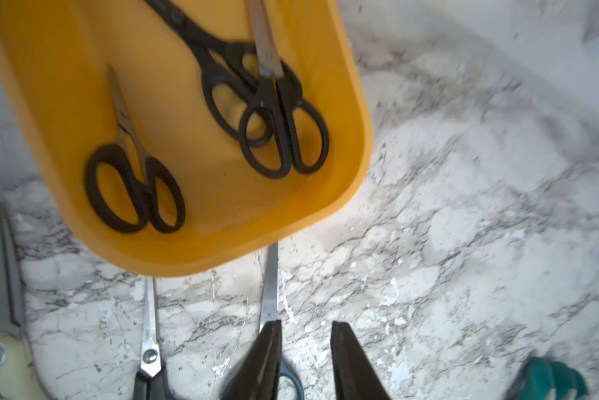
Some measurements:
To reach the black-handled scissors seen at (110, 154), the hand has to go left.
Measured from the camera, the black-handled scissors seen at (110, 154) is 13 centimeters away.
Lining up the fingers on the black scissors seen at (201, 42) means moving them 8 centimeters to the left and 11 centimeters up.
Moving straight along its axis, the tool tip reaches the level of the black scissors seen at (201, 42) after 14 centimeters.
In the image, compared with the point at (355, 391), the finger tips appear higher.
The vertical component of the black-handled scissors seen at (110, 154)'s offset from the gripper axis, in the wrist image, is 5 centimeters up.
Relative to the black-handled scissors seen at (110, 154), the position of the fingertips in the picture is lower.
